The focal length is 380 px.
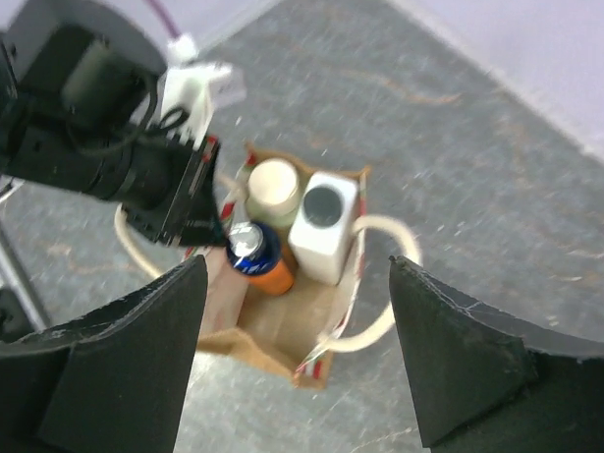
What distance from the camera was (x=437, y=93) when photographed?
1.843 ft

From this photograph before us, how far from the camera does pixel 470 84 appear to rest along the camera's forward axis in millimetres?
561

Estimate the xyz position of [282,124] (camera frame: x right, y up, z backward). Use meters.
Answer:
(-0.029, 0.153, -0.573)

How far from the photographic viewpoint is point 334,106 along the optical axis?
0.573m

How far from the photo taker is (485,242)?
48.5 centimetres

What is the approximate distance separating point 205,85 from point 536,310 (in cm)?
44.0

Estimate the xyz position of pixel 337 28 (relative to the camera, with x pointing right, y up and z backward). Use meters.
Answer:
(0.058, 0.325, -0.622)

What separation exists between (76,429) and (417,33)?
2.203 ft

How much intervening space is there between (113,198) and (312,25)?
19.56 inches

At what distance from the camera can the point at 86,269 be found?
52.9 cm

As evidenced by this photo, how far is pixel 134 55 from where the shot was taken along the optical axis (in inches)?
8.14

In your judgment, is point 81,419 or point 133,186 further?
point 133,186

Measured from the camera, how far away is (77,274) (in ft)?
1.733

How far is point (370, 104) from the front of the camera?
1.863 feet

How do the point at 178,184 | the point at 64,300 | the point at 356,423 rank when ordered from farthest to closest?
1. the point at 64,300
2. the point at 356,423
3. the point at 178,184

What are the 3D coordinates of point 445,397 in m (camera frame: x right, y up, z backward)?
(0.035, -0.042, -0.093)

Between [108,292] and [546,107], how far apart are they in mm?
655

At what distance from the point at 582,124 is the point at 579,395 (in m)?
0.593

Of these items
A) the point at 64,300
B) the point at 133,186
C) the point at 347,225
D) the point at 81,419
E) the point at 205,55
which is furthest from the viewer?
the point at 205,55

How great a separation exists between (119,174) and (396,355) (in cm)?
35.8

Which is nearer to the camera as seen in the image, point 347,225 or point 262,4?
point 347,225

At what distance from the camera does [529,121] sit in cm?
53.2
